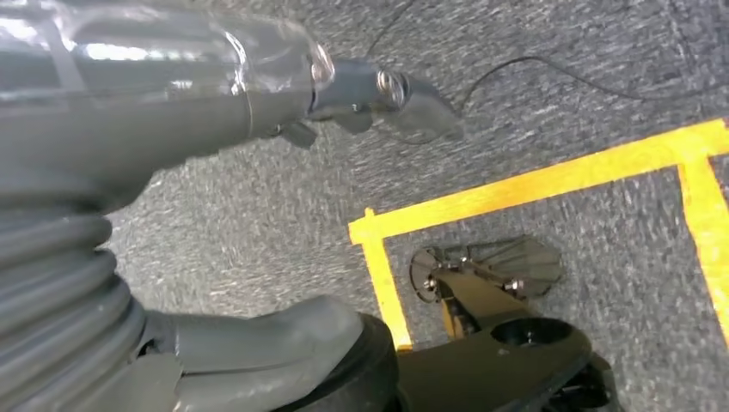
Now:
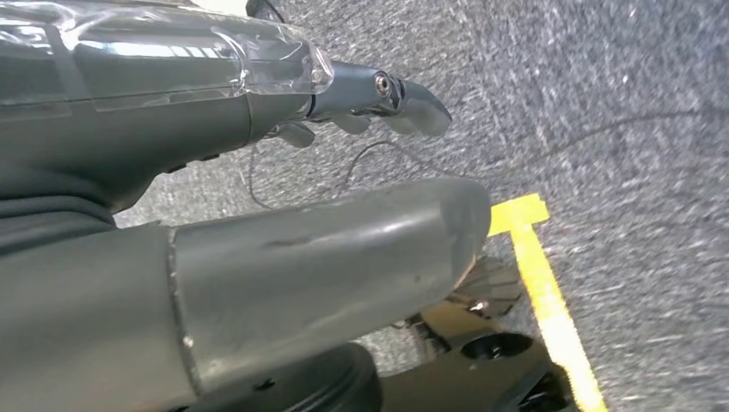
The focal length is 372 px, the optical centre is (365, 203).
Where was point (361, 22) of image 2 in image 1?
out of view
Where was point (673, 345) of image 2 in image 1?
out of view
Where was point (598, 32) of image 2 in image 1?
out of view
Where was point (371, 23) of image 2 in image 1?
out of view
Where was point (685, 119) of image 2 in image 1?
out of view
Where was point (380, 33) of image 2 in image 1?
out of view
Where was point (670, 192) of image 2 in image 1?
out of view
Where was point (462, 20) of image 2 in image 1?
out of view
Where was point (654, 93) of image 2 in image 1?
out of view
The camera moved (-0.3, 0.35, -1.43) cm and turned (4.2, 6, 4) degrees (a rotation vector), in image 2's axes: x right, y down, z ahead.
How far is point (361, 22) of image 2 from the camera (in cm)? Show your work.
Match in image 1: out of view, so can't triangulate
Depth ~ 57.1 cm
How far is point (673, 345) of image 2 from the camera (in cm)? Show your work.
Match in image 1: out of view, so can't triangulate
Depth ~ 46.8 cm
